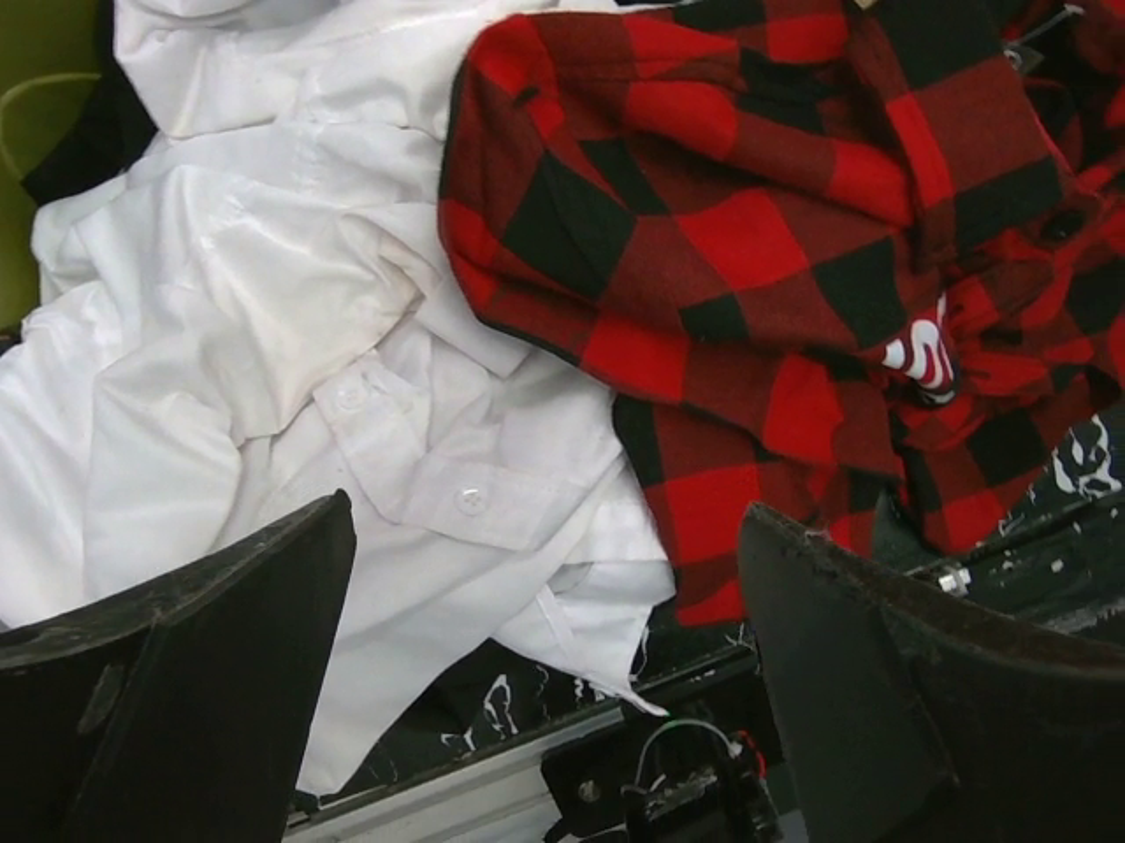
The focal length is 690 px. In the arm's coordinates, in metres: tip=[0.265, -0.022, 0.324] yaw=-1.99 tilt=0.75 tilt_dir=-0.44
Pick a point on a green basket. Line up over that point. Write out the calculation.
Green basket: at (48, 65)
Spot straight below the gripper: (540, 445)
Gap right in the picture: about -0.226 m
Gap up in the picture: about 0.162 m
Picture right, in the arm's axes = (cos(yaw), sin(yaw)) = (cos(-1.99), sin(-1.99)) = (-0.407, -0.913)
Picture up, in the arm's axes = (-sin(yaw), cos(yaw)) = (0.913, -0.407)
Move = gap right * picture right + gap up * picture up = -0.226 * (-0.407, -0.913) + 0.162 * (0.913, -0.407) = (0.240, 0.140) m
Goal = tip + move = (0.265, -0.022) + (0.240, 0.140) = (0.505, 0.118) m
Length of the move = sqrt(0.240^2 + 0.140^2) = 0.278 m
Already lined up (within 0.02 m)? 0.278 >= 0.02, so no
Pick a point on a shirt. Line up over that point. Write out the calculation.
Shirt: at (821, 232)
Spot straight below the gripper: (540, 445)
Gap right in the picture: about 0.098 m
Gap up in the picture: about 0.074 m
Picture right, in the arm's axes = (cos(yaw), sin(yaw)) = (cos(-1.99), sin(-1.99)) = (-0.407, -0.913)
Picture up, in the arm's axes = (-sin(yaw), cos(yaw)) = (0.913, -0.407)
Move = gap right * picture right + gap up * picture up = 0.098 * (-0.407, -0.913) + 0.074 * (0.913, -0.407) = (0.028, -0.120) m
Goal = tip + move = (0.265, -0.022) + (0.028, -0.120) = (0.293, -0.142) m
Length of the move = sqrt(0.028^2 + (-0.120)^2) = 0.123 m
Already lined up (within 0.02 m)? 0.123 >= 0.02, so no
